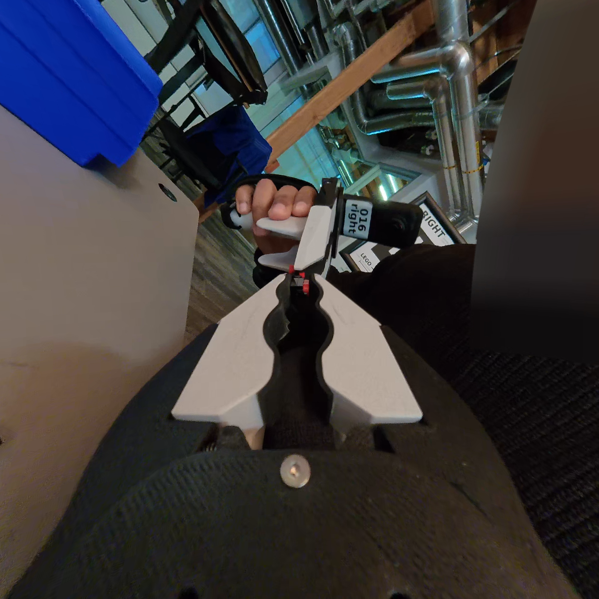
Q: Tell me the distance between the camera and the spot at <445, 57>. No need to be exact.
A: roughly 74 inches
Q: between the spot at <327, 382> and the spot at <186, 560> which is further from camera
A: the spot at <327, 382>
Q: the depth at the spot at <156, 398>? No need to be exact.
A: roughly 3 inches
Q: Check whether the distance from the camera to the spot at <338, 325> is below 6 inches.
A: yes
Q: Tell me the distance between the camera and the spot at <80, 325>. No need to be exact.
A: roughly 6 inches
